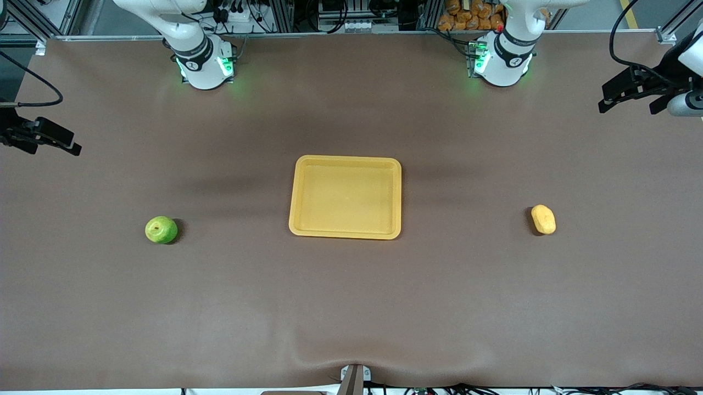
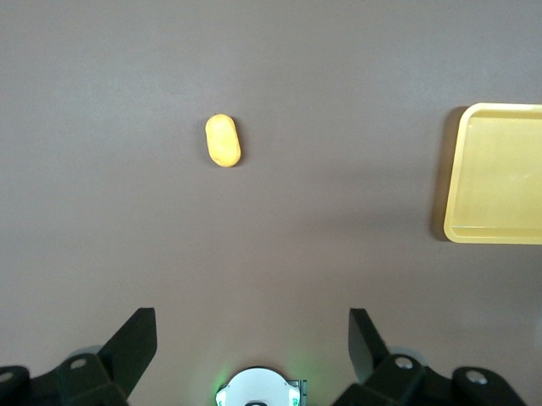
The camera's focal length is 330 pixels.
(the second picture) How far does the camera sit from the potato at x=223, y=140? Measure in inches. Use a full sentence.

The potato at x=223, y=140 lies at roughly 21 inches from the camera.

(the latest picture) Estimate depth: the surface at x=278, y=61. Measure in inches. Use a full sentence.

The estimated depth of the surface at x=278, y=61 from the camera is 23 inches.

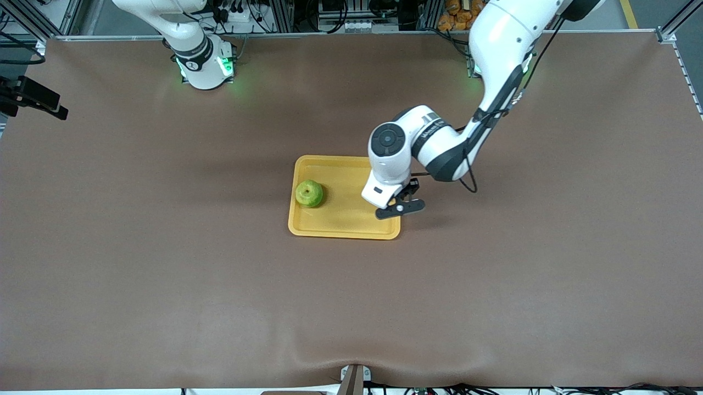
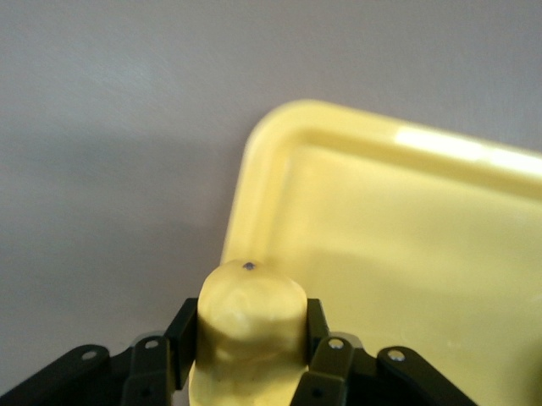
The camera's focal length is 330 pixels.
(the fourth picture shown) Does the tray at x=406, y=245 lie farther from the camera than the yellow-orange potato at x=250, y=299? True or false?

True.

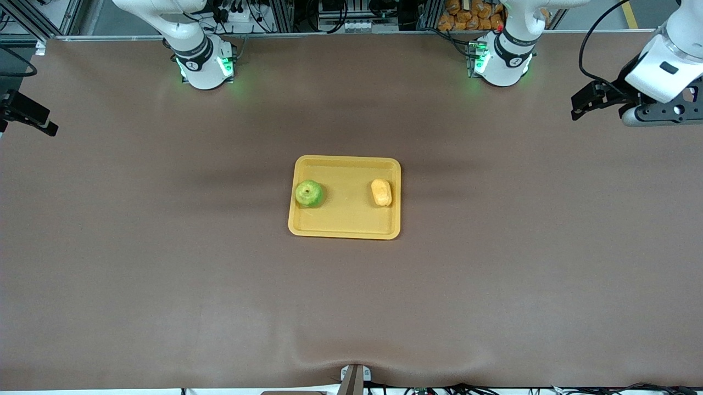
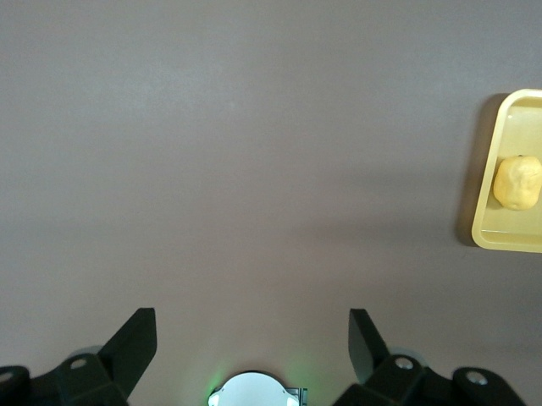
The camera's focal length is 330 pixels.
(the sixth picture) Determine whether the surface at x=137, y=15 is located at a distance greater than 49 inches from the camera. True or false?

False.

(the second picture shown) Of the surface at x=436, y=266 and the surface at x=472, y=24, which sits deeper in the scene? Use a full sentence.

When the surface at x=436, y=266 and the surface at x=472, y=24 are compared by camera distance, the farther is the surface at x=436, y=266.

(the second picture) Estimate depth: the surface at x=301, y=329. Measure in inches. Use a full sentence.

The depth of the surface at x=301, y=329 is 27 inches.

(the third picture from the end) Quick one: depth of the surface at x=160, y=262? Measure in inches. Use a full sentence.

The surface at x=160, y=262 appears at a camera distance of 9 inches.

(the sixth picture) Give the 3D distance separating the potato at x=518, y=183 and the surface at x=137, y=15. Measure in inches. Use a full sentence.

The straight-line distance between the potato at x=518, y=183 and the surface at x=137, y=15 is 26 inches.

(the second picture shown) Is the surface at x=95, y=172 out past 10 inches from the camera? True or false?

True.

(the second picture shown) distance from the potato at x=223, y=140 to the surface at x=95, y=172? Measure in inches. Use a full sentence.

The real-world distance between the potato at x=223, y=140 and the surface at x=95, y=172 is approximately 11 inches.

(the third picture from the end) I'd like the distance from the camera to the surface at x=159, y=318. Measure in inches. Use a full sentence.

The surface at x=159, y=318 sits 10 inches from the camera.

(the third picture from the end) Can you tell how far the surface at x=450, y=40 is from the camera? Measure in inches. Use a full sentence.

Judging by eye, the surface at x=450, y=40 is 8 inches from the camera.

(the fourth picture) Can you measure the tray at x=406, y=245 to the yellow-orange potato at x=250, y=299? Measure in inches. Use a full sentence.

The real-world distance between the tray at x=406, y=245 and the yellow-orange potato at x=250, y=299 is approximately 5 inches.

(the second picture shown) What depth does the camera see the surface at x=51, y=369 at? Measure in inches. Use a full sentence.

The depth at the surface at x=51, y=369 is 28 inches.

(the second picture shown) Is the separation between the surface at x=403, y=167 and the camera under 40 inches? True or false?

True.

